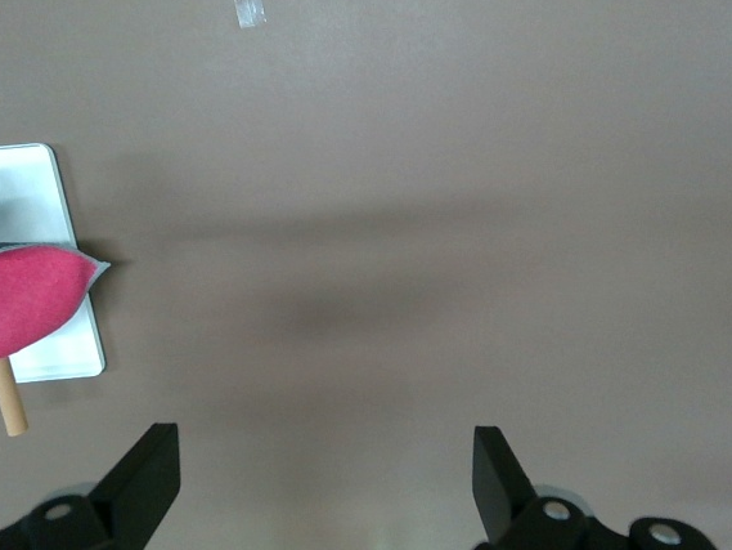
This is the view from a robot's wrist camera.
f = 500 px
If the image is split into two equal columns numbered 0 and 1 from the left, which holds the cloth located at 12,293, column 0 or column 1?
column 0
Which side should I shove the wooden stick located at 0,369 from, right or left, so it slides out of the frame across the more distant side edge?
left
